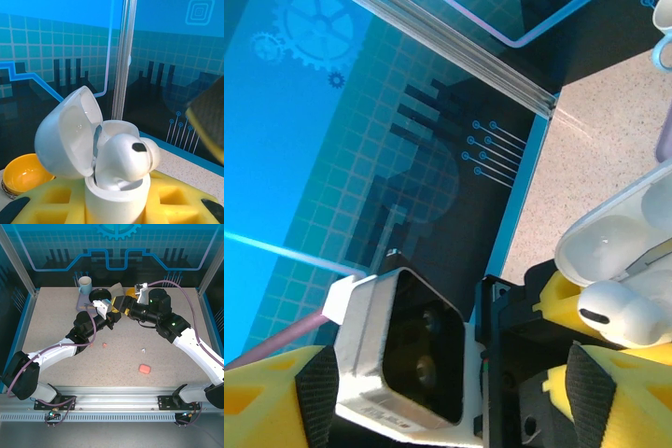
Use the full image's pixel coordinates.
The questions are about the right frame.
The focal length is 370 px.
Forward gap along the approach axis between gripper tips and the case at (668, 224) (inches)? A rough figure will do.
1in

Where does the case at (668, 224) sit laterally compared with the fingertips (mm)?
Right: 60mm

